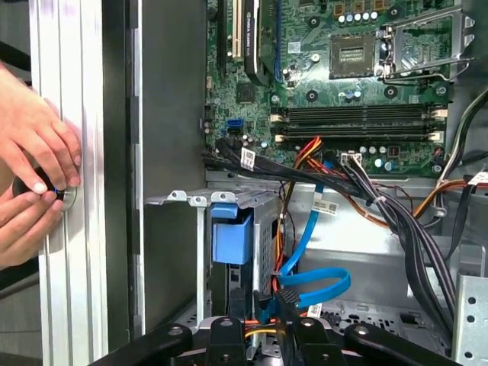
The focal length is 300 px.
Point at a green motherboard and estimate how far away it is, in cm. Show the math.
Position in the image: (322, 88)
Opposite edges: (207, 80), (450, 89)
Size in the image = sqrt((450 - 207)^2 + (89 - 80)^2) = 243 px
Physical size ≈ 24.2 cm
Depth = focal length * physical size / size in the image = 300 * 24.2 / 243 = 29.9 cm
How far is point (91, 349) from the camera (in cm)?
45.0
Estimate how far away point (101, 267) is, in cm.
43.5
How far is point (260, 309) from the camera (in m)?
0.157
